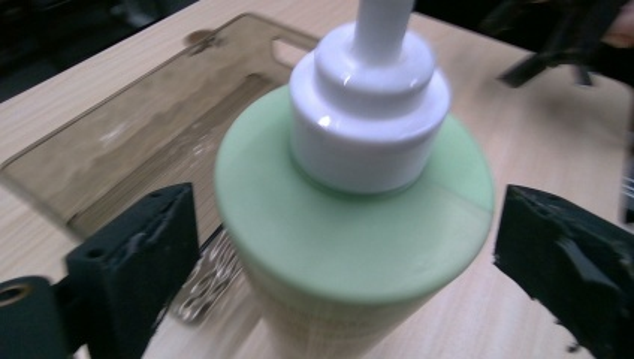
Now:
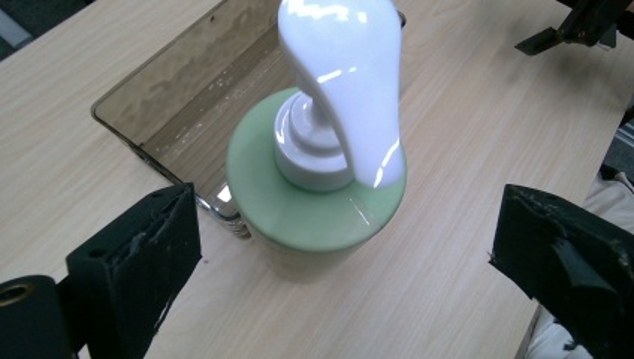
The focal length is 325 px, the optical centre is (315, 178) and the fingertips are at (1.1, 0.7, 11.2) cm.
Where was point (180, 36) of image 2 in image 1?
[125, 88]
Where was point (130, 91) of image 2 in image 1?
[60, 150]
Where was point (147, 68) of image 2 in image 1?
[82, 122]
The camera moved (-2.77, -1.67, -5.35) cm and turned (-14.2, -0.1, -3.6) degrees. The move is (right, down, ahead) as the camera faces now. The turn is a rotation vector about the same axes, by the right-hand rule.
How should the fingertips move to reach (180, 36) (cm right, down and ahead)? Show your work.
Same point in image 1: (125, 88)
Lens distortion: small
Without the rotation = (125, 88) rotated by (14.2, 0.1, 3.6) degrees = (113, -21)
Parallax in x = 113 - 180 = -67 px
Pixels from centre = 113 - 315 = -202 px
Depth = (focal length * move right - pixels from centre * move ahead) / parallax = (325 * (-2.77) - (-202) * (-5.35)) / (-67) = (-900.25 - 1080.7) / (-67) = -1980.95 / (-67) = 29.6 cm
Right of the camera ~ -12.4 cm
Down from the camera ~ -13.1 cm
From the fingertips = (right, down, depth) - fingertips = (-12.4, -13.1, 29.6) - (1.1, 0.7, 11.2) = (-13.5, -13.8, 18.4) cm
Between the fingers? no
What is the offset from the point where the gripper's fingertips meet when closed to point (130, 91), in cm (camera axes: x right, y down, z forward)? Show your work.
Same point in image 1: (60, 150)
Lens distortion: small
Without the rotation = (60, 150) rotated by (14.2, 0.1, 3.6) degrees = (50, 48)
Parallax in x = 50 - 130 = -80 px
Pixels from centre = 50 - 315 = -265 px
Depth = (focal length * move right - pixels from centre * move ahead) / parallax = (325 * (-2.77) - (-265) * (-5.35)) / (-80) = (-900.25 - 1417.75) / (-80) = -2318 / (-80) = 29.0 cm
Right of the camera = (x - centre x) * depth / focal length = (130 - 315) * 29.0 / 325 = -16.5 cm
Down from the camera = (y - centre y) * depth / focal length = (91 - 178) * 29.0 / 325 = -7.8 cm
From the fingertips = (right, down, depth) - fingertips = (-16.5, -7.8, 29.0) - (1.1, 0.7, 11.2) = (-17.6, -8.5, 17.8) cm
Between the fingers? no
